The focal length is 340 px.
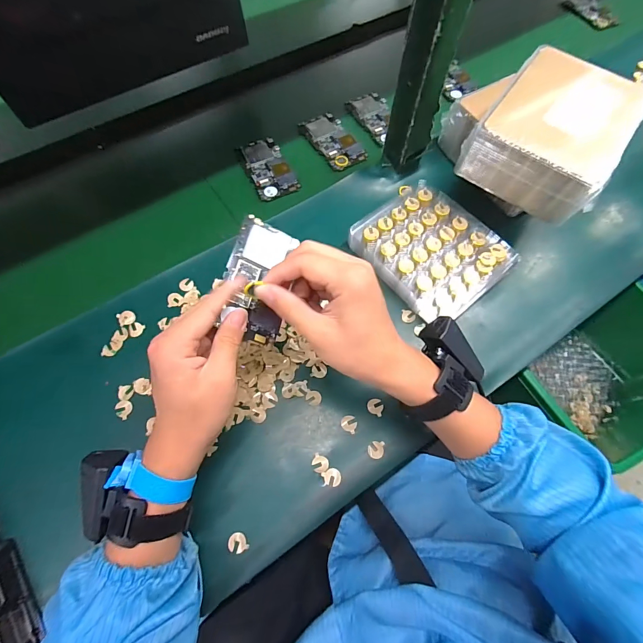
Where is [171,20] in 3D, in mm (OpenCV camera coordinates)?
(-239, -479, 547)

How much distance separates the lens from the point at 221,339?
29.9 cm

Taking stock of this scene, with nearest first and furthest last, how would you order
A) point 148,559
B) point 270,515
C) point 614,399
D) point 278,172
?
point 148,559 < point 270,515 < point 278,172 < point 614,399

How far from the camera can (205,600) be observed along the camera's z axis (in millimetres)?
320

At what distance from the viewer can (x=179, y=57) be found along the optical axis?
23.10 inches

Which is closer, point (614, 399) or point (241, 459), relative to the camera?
point (241, 459)

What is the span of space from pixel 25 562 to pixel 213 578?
0.18 metres

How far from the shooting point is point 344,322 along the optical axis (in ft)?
0.89

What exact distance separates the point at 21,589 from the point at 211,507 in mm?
177

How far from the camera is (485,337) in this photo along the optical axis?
1.406 feet

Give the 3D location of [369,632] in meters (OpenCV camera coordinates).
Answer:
(0.045, 0.292, 0.323)

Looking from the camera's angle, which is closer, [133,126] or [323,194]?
[323,194]

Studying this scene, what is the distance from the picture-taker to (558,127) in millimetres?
370

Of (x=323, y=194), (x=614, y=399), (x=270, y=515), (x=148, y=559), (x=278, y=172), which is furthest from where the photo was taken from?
(x=614, y=399)

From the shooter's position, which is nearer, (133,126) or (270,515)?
(270,515)

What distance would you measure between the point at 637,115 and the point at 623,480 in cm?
114.1

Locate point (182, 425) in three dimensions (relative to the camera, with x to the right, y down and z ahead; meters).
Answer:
(-0.111, 0.083, 0.275)

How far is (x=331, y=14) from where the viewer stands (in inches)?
32.29

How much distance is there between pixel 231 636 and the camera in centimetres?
43.7

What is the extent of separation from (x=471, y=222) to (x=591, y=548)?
1.194 ft

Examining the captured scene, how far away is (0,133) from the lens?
503 mm

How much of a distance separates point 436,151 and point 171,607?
2.103 ft

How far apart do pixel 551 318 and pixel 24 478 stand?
63.5cm
